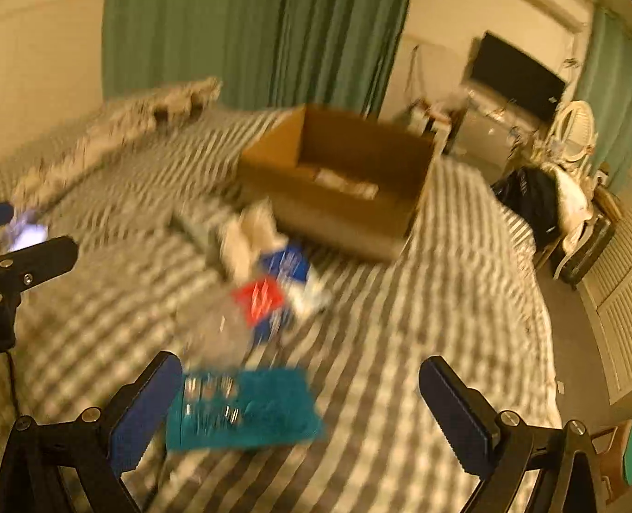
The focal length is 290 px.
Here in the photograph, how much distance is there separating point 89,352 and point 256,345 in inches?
5.05

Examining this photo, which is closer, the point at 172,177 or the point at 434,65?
the point at 172,177

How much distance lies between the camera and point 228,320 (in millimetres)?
193

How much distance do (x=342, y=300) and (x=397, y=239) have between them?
0.307 ft

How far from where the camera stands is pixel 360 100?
2009 mm

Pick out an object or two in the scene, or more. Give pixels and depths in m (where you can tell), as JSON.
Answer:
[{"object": "checked bed", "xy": [395, 425], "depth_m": 0.150}, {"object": "floor", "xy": [580, 342]}, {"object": "clear plastic bottle", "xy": [219, 328]}, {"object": "open cardboard box", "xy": [339, 194], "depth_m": 0.294}]

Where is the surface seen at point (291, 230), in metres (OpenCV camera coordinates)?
(-0.032, -0.034, 0.371)

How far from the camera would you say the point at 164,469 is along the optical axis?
115 mm

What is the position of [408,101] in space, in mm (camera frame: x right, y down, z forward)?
(705, -1171, 1847)

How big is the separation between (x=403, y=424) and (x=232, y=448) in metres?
0.108

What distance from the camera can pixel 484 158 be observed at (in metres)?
1.572

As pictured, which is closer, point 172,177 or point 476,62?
point 172,177

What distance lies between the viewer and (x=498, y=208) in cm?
40.4

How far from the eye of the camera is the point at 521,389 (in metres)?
0.190

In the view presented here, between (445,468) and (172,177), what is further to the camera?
(172,177)

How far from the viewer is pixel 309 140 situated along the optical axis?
0.460 m

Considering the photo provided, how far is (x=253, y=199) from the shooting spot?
0.355 metres

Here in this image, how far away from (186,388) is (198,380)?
1.1cm
